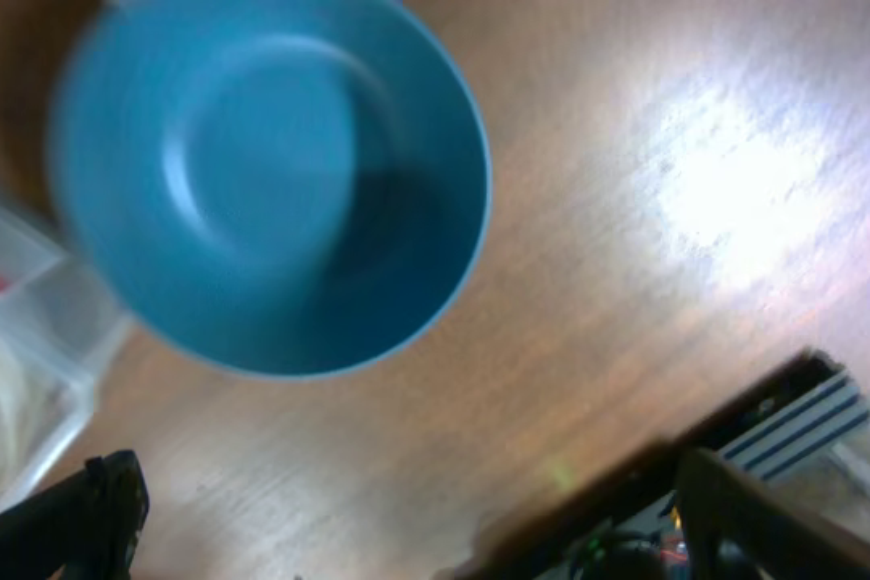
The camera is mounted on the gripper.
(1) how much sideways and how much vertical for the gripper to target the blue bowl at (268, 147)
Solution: Left: 6.6 centimetres, up: 2.7 centimetres
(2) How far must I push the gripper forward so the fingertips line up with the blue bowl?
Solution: About 19.3 centimetres
